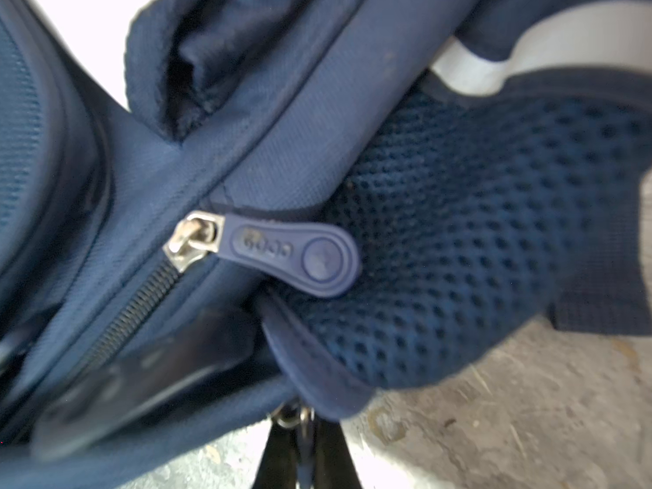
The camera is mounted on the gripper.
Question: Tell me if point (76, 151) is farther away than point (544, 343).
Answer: Nope.

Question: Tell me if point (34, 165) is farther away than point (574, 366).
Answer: Nope.

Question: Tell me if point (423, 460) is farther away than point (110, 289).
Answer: Yep.

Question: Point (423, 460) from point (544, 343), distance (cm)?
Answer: 5.9 cm.

